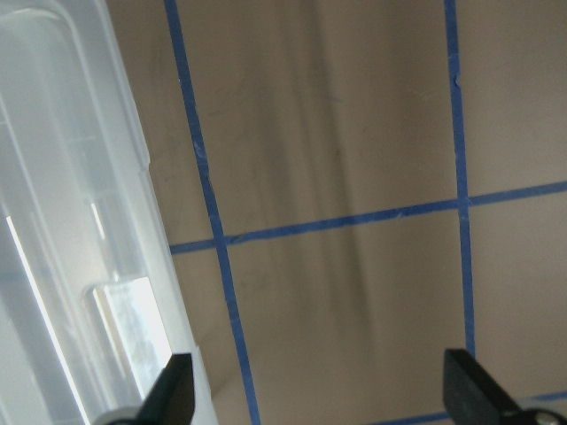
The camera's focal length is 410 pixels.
Q: What's the z-distance of pixel (350, 293) from the camera? Report lengths in mm. No need to be exact. Say it as you would aloud.
A: Four hundred fourteen millimetres
Q: What's the camera depth reading for pixel (327, 281)? Report lengths in mm. No need to be exact. Say it as you would aloud.
A: Four hundred ten millimetres
Q: How much distance separates the camera from pixel (355, 204)? Report lengths in mm. No need to be exact. Say it as you would aloud.
A: Three hundred ninety-four millimetres
Q: Distance of pixel (327, 281) relative to pixel (445, 212)? Report lengths in mm. No need to be exact. Say it as you would aloud.
A: One hundred thirty-three millimetres
Q: Estimate the camera's range to pixel (445, 212). Report lengths in mm. No need to be exact. Say it as you would aloud.
A: Three hundred ninety-eight millimetres
Q: What's the distance to pixel (285, 307) from the camera position? Report lengths in mm. No need to be exact. Say it as you would aloud.
A: Four hundred fourteen millimetres
Q: What depth would a depth sensor at the camera report for pixel (330, 59)? Report lengths in mm. No need to be exact. Say it as you would aloud.
A: Three hundred sixty-three millimetres
